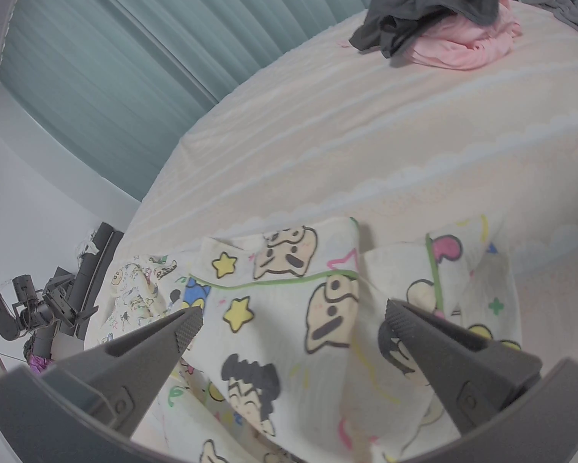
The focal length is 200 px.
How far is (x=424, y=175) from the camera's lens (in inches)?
4.60

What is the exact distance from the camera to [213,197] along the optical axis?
11.73 inches

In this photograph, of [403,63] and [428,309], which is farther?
[403,63]

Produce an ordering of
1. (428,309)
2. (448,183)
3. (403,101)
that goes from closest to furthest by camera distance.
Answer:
1. (428,309)
2. (448,183)
3. (403,101)

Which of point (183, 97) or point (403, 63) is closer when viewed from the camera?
point (403, 63)

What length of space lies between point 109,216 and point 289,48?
2326 mm

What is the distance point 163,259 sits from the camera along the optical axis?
0.292m

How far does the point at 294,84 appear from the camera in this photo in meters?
0.373

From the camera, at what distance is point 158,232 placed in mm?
402

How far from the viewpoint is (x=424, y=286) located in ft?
0.266

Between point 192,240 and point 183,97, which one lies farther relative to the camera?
point 183,97

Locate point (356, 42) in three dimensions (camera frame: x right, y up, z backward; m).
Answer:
(0.125, 0.339, -0.248)

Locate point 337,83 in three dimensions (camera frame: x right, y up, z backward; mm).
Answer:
(79, 237, -260)

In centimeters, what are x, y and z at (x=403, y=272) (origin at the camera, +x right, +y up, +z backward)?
(5.8, -2.2, -9.1)

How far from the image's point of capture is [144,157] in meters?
1.534

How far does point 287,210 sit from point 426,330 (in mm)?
142

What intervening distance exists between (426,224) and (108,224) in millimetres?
2546

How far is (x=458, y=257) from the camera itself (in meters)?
0.078

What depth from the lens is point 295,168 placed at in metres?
0.206

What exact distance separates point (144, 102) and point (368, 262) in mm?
1833

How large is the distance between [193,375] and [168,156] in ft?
6.360

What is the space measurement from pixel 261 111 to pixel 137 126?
161.7 cm

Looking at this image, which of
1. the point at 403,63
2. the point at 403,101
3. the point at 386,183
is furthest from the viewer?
the point at 403,63
